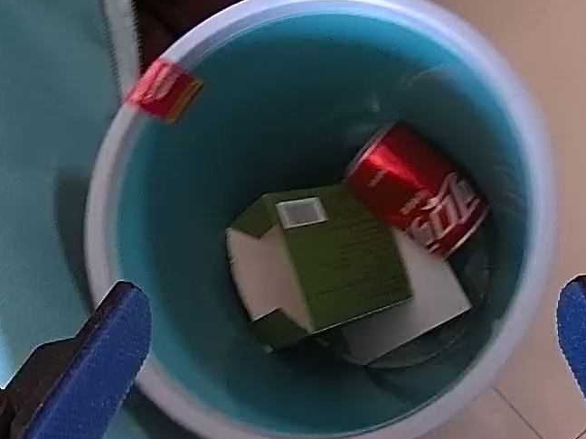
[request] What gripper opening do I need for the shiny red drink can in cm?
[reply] About 5.9 cm
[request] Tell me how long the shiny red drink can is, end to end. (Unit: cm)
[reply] About 9.5 cm
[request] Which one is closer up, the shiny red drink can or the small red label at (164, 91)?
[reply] The small red label
